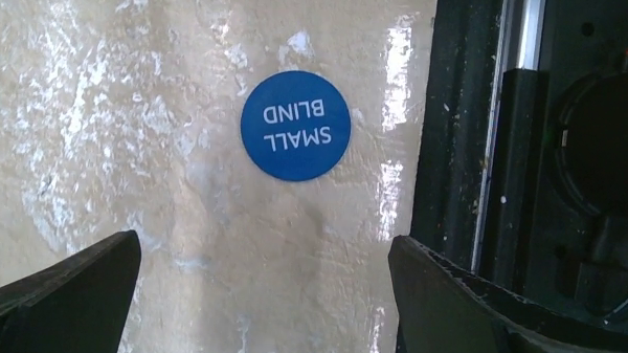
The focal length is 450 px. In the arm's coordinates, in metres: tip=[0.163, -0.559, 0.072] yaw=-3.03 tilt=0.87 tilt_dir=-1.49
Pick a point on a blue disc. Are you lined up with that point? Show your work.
Blue disc: pixel (294, 119)
Spot straight below the gripper: (263, 228)
Error right in the image ~ 0.013 m
Error up in the image ~ 0.048 m
Image right, in the arm's axes = (cos(yaw), sin(yaw)) = (cos(-3.03), sin(-3.03)) = (-0.994, -0.111)
Image up, in the arm's axes = (-sin(yaw), cos(yaw)) = (0.111, -0.994)
Move = error right * image right + error up * image up = 0.013 * (-0.994, -0.111) + 0.048 * (0.111, -0.994) = (-0.008, -0.049) m
Target = tip + move = (0.163, -0.559) + (-0.008, -0.049) = (0.155, -0.608) m
Distance to move = sqrt((-0.008)**2 + (-0.049)**2) = 0.050 m
Lined up (within 0.02 m)? 0.050 >= 0.02, so no
